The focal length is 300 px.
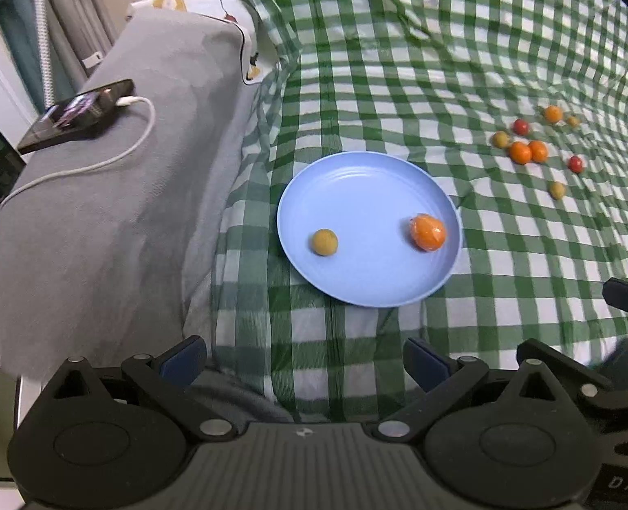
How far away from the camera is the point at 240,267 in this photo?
0.903ft

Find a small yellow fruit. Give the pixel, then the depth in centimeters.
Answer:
(324, 241), 29.8 centimeters

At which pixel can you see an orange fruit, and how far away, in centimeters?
[427, 232], 29.8 centimeters

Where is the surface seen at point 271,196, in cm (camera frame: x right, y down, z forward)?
(-4.6, -6.3, 32.2)

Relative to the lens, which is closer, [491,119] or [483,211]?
[483,211]

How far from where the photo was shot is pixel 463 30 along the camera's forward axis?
0.450m

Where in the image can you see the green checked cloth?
(397, 75)

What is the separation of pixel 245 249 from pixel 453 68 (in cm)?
52.8

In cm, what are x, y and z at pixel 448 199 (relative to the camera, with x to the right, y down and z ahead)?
(15.3, -6.4, 31.8)

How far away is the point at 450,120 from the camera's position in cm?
41.4

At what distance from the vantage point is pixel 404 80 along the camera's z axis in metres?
0.471

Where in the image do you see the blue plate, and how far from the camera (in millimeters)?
[356,190], 347 millimeters

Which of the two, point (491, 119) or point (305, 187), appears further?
point (491, 119)

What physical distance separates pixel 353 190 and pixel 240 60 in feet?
1.054

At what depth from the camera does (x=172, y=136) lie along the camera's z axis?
0.261 m

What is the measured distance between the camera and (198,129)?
30.8 centimetres

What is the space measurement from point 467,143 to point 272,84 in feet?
1.069

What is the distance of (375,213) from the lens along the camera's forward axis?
334mm

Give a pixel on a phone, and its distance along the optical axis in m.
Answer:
(79, 112), 0.204 m

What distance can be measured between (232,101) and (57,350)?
0.415 metres

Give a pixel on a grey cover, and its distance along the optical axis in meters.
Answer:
(111, 218), 0.194 meters

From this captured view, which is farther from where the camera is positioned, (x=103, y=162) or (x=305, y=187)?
(x=305, y=187)

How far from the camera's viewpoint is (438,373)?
0.100 meters
